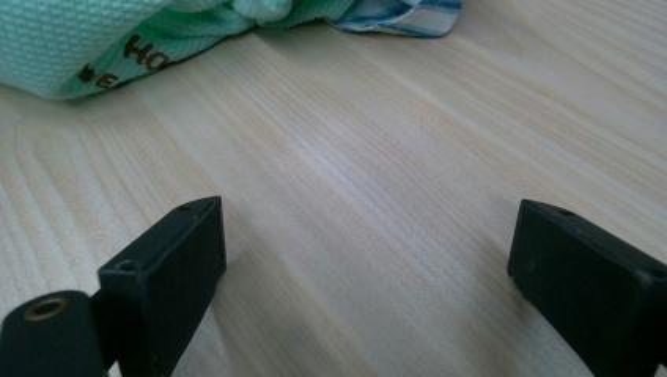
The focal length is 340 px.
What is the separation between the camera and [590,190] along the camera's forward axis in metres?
0.11

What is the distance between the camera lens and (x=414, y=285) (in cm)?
9.9

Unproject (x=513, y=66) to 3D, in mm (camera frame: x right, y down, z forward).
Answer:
(75, -51, 141)

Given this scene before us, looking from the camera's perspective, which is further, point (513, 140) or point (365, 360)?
point (513, 140)

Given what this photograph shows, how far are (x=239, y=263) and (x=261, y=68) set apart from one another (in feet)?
0.27

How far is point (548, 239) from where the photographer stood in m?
0.07

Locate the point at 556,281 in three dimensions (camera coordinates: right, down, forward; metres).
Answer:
(0.047, 0.020, 0.071)

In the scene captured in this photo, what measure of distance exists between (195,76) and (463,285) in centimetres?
12.6

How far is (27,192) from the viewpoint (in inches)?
4.50

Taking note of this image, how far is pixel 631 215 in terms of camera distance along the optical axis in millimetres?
109

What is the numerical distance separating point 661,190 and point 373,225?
98 millimetres

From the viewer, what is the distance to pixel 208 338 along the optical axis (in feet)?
0.30

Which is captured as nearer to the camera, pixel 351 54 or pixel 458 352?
pixel 458 352

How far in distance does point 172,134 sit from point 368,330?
0.315ft

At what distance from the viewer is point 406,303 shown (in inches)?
3.81

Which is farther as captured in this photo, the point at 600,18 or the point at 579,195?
the point at 600,18

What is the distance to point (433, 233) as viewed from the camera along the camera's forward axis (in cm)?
10.7

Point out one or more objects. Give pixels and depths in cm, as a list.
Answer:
- green cloth (77, 40): 11.2 cm
